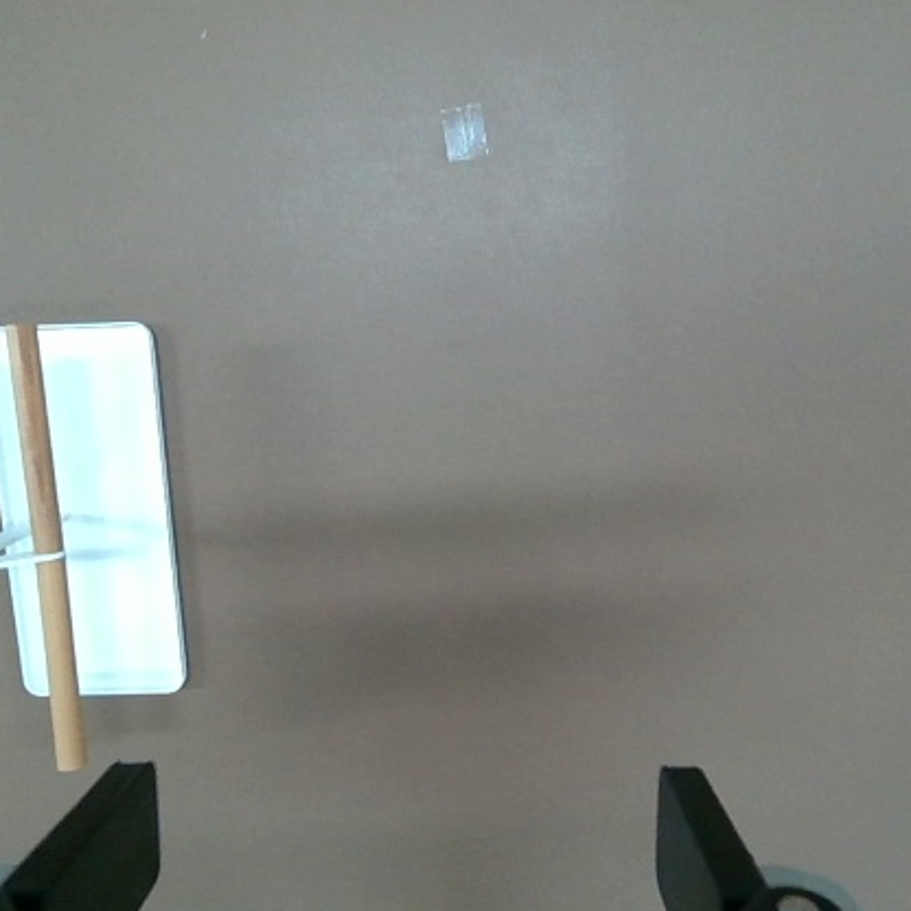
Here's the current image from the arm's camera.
The distance separating the small white square from the fingertips is 0.422 metres.
